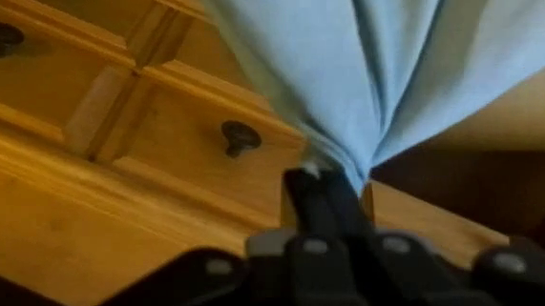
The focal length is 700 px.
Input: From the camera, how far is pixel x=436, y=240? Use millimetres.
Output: Estimated at 508 mm.
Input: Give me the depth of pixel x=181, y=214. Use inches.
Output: Estimated at 16.3 in.
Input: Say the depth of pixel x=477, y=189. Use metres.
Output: Roughly 1.266 m from the viewpoint.
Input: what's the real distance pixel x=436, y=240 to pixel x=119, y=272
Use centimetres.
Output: 22.3 cm
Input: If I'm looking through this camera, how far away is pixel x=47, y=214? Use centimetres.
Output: Roughly 41.1 cm from the viewpoint.
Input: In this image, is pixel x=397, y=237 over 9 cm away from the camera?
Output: Yes
